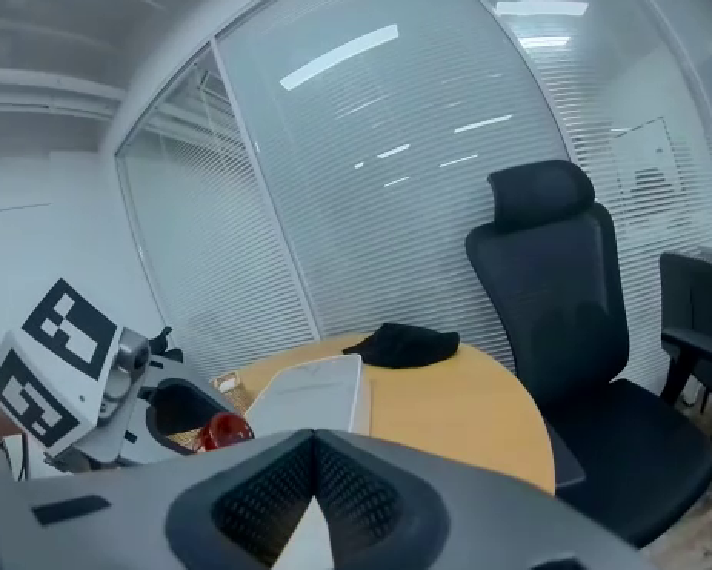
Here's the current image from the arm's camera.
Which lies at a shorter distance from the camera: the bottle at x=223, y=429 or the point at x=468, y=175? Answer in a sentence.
Of the point at x=468, y=175 and the bottle at x=223, y=429, the one nearer the lens is the bottle at x=223, y=429.

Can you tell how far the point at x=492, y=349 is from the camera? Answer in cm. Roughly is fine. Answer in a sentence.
Looking through the camera, the point at x=492, y=349 is about 76 centimetres away.

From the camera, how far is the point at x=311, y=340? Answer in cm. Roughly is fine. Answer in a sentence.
The estimated depth of the point at x=311, y=340 from the camera is 93 centimetres.

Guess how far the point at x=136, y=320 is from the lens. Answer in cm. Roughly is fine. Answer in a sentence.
The distance from the camera to the point at x=136, y=320 is 105 centimetres.

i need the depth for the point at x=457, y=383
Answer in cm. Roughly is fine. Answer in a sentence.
In camera coordinates, the point at x=457, y=383 has a depth of 41 centimetres.

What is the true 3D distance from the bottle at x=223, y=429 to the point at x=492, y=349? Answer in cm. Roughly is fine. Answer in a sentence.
A straight line from the bottle at x=223, y=429 to the point at x=492, y=349 would be 86 centimetres long.

